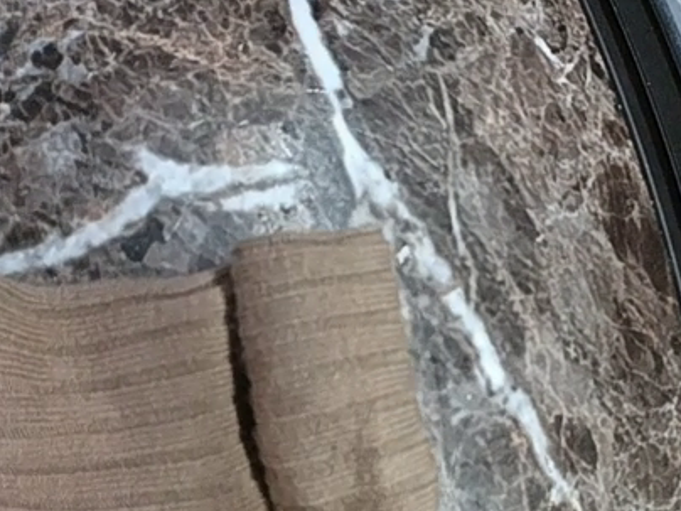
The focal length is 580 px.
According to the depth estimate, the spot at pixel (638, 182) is 15.5 cm from the camera.
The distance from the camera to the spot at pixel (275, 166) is 11.0 cm.
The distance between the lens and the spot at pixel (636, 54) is 17.0 cm.
